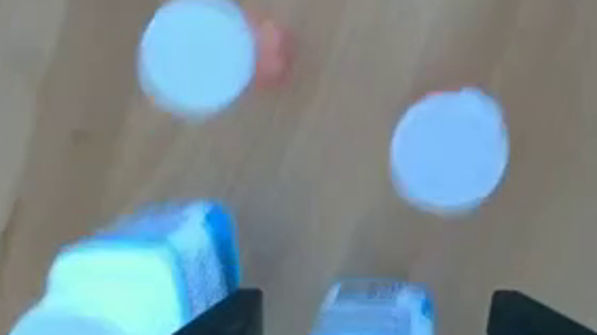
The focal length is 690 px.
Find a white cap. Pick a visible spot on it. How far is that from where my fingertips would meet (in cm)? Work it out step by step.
Where the fingertips would meet: pixel (376, 333), depth ≈ 11.0 cm
White cap: pixel (449, 138), depth ≈ 16.0 cm
Ahead = object depth − fingertip depth = 16.0 − 11.0 = 5.0 cm
Right of the fingertips ≈ 2.2 cm
Down from the fingertips ≈ -3.6 cm
Total distance = √(ahead² + right² + down²) = √(5.0² + 2.2² + (-3.6)²) = 6.5 cm
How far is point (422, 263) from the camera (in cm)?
23.0
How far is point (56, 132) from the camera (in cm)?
28.8
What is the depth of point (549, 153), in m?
0.216
